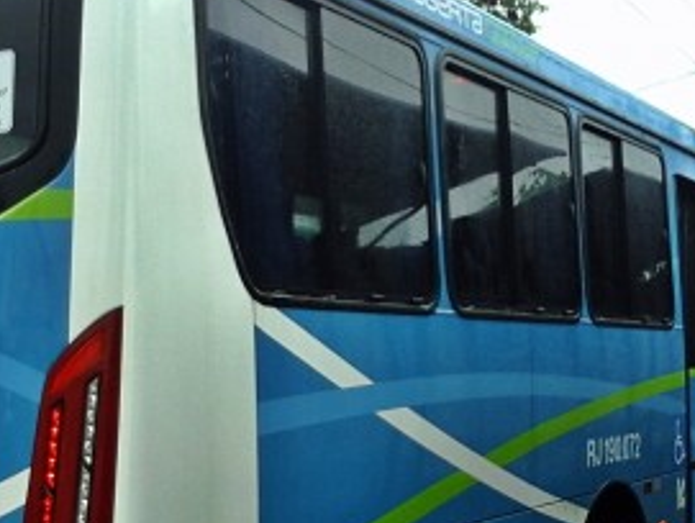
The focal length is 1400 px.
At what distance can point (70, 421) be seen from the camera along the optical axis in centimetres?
325

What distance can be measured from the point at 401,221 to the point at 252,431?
3.97 feet

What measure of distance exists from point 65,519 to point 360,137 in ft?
5.42

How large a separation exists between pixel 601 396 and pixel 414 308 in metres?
1.85

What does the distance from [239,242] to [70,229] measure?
20.1 inches

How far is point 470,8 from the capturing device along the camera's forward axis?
17.4 ft

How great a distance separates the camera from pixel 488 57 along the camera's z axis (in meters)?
5.34

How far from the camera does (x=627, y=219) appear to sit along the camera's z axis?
264 inches

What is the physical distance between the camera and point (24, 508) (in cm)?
327

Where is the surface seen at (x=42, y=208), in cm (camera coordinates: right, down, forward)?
(-74, -13, 336)

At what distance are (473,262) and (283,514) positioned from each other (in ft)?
5.24

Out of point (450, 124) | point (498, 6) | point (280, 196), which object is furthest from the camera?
point (498, 6)

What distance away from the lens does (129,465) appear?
3.22 meters

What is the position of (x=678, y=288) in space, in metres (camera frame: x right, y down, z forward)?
(1.67, 0.14, 7.36)

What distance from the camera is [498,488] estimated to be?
506 centimetres

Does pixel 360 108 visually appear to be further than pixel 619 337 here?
No

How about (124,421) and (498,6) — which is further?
(498,6)

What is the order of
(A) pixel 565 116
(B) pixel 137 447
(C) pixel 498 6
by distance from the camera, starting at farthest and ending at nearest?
(C) pixel 498 6 → (A) pixel 565 116 → (B) pixel 137 447

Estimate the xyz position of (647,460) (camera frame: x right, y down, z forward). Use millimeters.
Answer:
(1405, 940, 6752)

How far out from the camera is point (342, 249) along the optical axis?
13.7 ft

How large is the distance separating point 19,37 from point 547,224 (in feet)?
9.12

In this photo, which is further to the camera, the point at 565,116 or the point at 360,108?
the point at 565,116

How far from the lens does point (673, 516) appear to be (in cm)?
715
